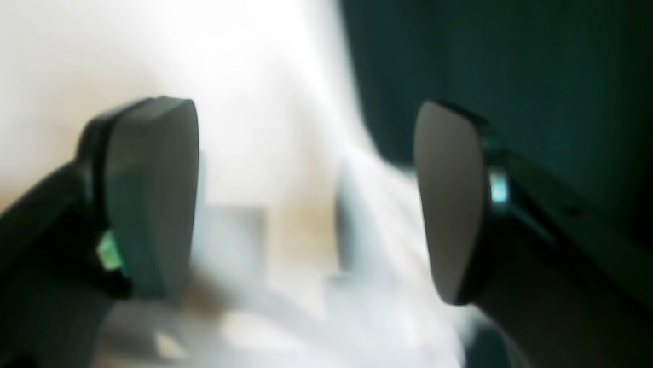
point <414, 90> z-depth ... 21.5cm
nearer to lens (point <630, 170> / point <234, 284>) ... Point <234, 284>
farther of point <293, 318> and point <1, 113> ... Point <293, 318>
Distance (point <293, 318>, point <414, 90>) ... 11.6cm
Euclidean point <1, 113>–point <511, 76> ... 22.1cm
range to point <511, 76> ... 23.3cm
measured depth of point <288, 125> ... 19.8cm
